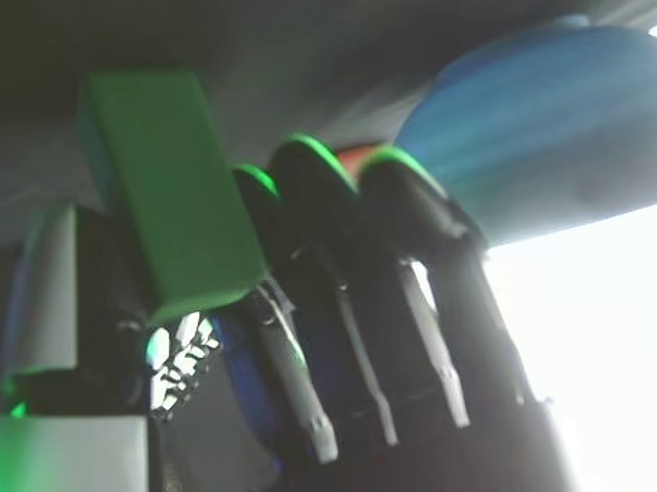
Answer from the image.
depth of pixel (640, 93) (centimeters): 14.7
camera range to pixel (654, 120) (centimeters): 14.4
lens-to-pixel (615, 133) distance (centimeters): 14.4
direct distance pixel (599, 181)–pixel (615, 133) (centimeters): 1.5
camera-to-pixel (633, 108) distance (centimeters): 14.5
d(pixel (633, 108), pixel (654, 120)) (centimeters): 0.7
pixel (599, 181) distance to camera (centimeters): 14.4
